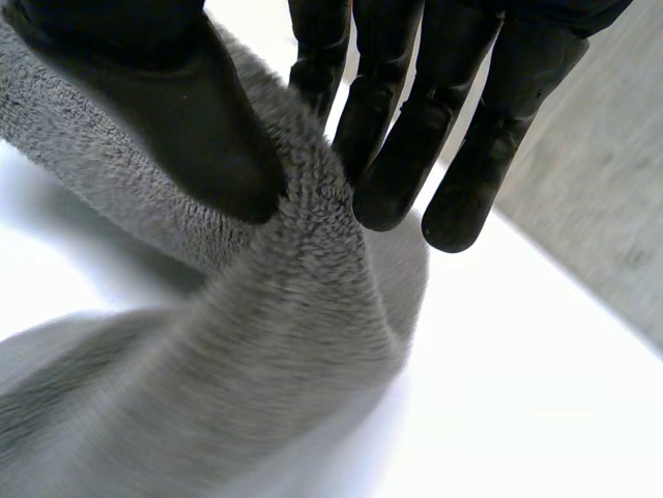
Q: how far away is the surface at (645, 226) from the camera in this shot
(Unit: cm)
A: 52.1 cm.
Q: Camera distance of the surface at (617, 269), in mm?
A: I'd estimate 547 mm.
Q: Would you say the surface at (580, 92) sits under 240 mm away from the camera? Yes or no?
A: No.
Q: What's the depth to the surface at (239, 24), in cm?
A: The surface at (239, 24) sits about 86.1 cm away.
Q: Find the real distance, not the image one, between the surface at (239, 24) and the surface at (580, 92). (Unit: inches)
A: 26.3 in
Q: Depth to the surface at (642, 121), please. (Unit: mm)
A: It's about 515 mm away.
